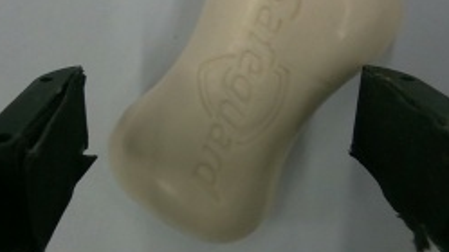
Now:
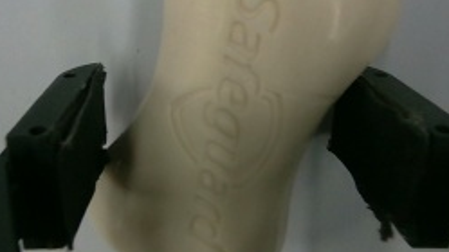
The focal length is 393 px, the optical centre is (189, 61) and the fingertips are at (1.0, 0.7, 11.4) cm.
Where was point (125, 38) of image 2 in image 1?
[165, 24]
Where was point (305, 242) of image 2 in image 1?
[295, 224]
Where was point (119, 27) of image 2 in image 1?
[160, 14]
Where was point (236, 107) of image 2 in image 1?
[252, 75]
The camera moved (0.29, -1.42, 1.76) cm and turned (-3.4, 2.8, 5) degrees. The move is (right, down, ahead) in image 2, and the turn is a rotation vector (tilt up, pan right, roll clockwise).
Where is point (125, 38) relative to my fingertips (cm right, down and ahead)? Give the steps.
Same point in image 1: (165, 24)
Lens distortion: small
With the camera's turn undone = (165, 24) rotated by (3.4, -2.8, -5) degrees = (141, 3)
Parallax in y = 3 − 38 = -35 px
Pixels from centre = 3 − 61 = -58 px
Depth = (focal length × move down − pixels from centre × move ahead) ÷ parallax = (393 × (-1.42) − (-58) × 1.76) ÷ (-35) = (-558.06 − (-102.08)) ÷ (-35) = -455.98 ÷ (-35) = 13.0 cm
Right of the camera = (x − centre x) × depth ÷ focal length = (125 − 189) × 13.0 ÷ 393 = -2.1 cm
Down from the camera = (y − centre y) × depth ÷ focal length = (38 − 61) × 13.0 ÷ 393 = -0.8 cm
Offset = (right, down, depth) − fingertips = (-2.1, -0.8, 13.0) − (1.0, 0.7, 11.4) = (-3.1, -1.5, 1.6) cm
If I closed now, would that point be between the fingertips? no
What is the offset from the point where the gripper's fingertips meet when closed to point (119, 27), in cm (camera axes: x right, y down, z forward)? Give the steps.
Same point in image 1: (160, 14)
Lens distortion: small
With the camera's turn undone = (160, 14) rotated by (3.4, -2.8, -5) degrees = (135, -7)
Parallax in y = -7 − 27 = -34 px
Pixels from centre = -7 − 61 = -68 px
Depth = (focal length × move down − pixels from centre × move ahead) ÷ parallax = (393 × (-1.42) − (-68) × 1.76) ÷ (-34) = (-558.06 − (-119.68)) ÷ (-34) = -438.38 ÷ (-34) = 12.9 cm
Right of the camera = (x − centre x) × depth ÷ focal length = (119 − 189) × 12.9 ÷ 393 = -2.3 cm
Down from the camera = (y − centre y) × depth ÷ focal length = (27 − 61) × 12.9 ÷ 393 = -1.1 cm
Offset = (right, down, depth) − fingertips = (-2.3, -1.1, 12.9) − (1.0, 0.7, 11.4) = (-3.3, -1.8, 1.5) cm
If I closed now, would that point be between the fingertips? no
